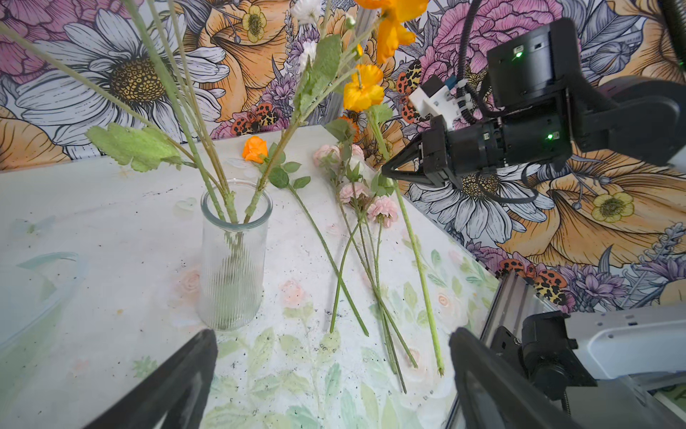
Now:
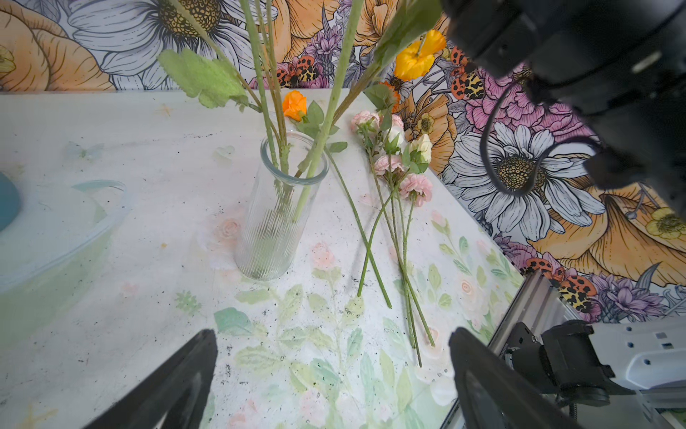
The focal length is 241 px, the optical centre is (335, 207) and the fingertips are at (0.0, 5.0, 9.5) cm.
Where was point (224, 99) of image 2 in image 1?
[156, 162]
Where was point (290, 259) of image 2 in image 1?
[256, 302]
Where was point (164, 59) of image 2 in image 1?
[93, 134]
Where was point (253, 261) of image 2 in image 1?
[217, 311]
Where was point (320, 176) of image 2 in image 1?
[261, 220]
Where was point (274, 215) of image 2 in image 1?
[230, 262]
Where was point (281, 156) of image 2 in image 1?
[226, 204]
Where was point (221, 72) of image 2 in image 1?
[151, 138]
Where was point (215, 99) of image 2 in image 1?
[147, 163]
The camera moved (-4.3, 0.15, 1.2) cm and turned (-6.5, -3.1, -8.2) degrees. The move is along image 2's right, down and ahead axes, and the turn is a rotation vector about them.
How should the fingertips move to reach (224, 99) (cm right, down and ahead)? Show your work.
Same point in image 1: (156, 162)
Lens distortion: small
Corrected for the turn = (156, 162) rotated by (6.5, 3.1, 8.2) degrees = (180, 111)
Parallax in x = 180 - 224 = -44 px
Pixels from centre = 180 - 335 = -155 px
Depth = (focal length * move right - pixels from centre * move ahead) / parallax = (241 * (-4.3) - (-155) * 1.2) / (-44) = (-1036.3 - (-186)) / (-44) = -850.3 / (-44) = 19.3 cm
Right of the camera ≈ -8.9 cm
Down from the camera ≈ -8.2 cm
From the fingertips = (right, down, depth) - fingertips = (-8.9, -8.2, 19.3) - (0.0, 5.0, 9.5) = (-8.9, -13.2, 9.8) cm
Between the fingers? no
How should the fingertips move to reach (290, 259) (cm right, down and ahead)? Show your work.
Same point in image 1: (256, 302)
Lens distortion: small
Corrected for the turn = (256, 302) rotated by (6.5, 3.1, 8.2) degrees = (262, 260)
Parallax in x = 262 - 290 = -28 px
Pixels from centre = 262 - 335 = -73 px
Depth = (focal length * move right - pixels from centre * move ahead) / parallax = (241 * (-4.3) - (-73) * 1.2) / (-28) = (-1036.3 - (-87.6)) / (-28) = -948.7 / (-28) = 33.9 cm
Right of the camera ≈ -6.4 cm
Down from the camera ≈ 6.8 cm
From the fingertips = (right, down, depth) - fingertips = (-6.4, 6.8, 33.9) - (0.0, 5.0, 9.5) = (-6.4, 1.8, 24.4) cm
Between the fingers? no
